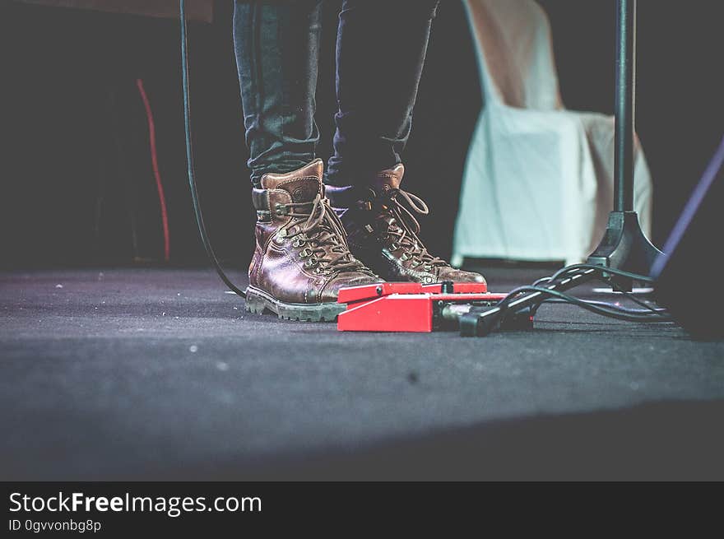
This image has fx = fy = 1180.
closest to lens, the red guitar effects pedal near (409, 306) or the brown leather hiking boot near (300, 249)	The red guitar effects pedal
pixel (332, 442) camera range	876 mm
closer to camera (the lugged rubber sole near (291, 308) vs pixel (148, 443))	Pixel (148, 443)
pixel (447, 462) observed depth	879 mm
pixel (717, 212) distance from lens	1133 mm
distance between the red guitar effects pedal near (409, 306) and the lugged rubber sole near (291, 308)	214 mm
